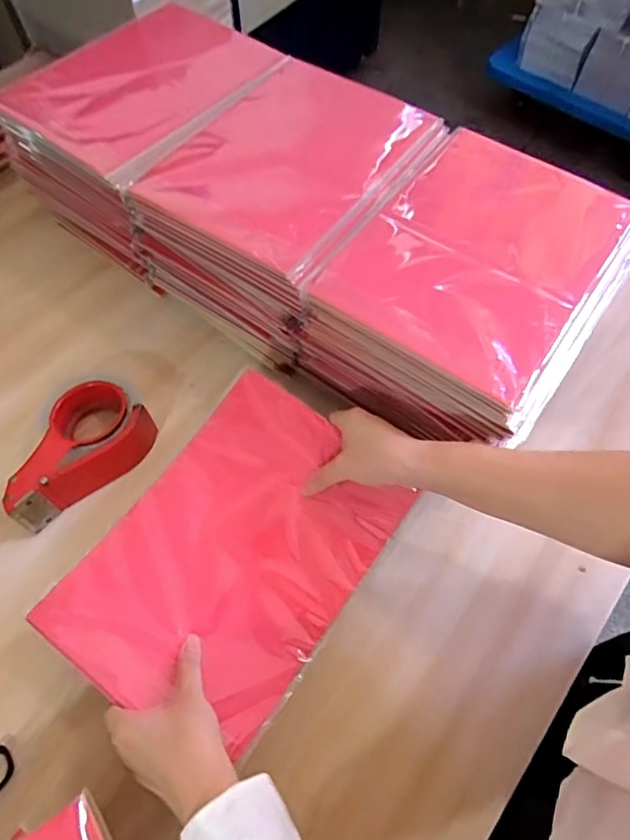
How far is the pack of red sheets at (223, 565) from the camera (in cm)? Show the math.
Endpoints: (336, 431), (110, 700)
Physical size: about 31.4 cm
Size in the image = sqrt((336 - 110)^2 + (700 - 431)^2) = 351 px
Focal length: about 530 px
Distance from the camera = focal length * physical size / size in the image = 530 * 31.4 / 351 = 47.4 cm
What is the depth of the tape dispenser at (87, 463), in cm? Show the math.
Endpoints: (2, 504), (145, 407)
Physical size: about 18.2 cm
Size in the image = sqrt((145 - 2)^2 + (504 - 407)^2) = 173 px
Distance from the camera = focal length * physical size / size in the image = 530 * 18.2 / 173 = 55.8 cm
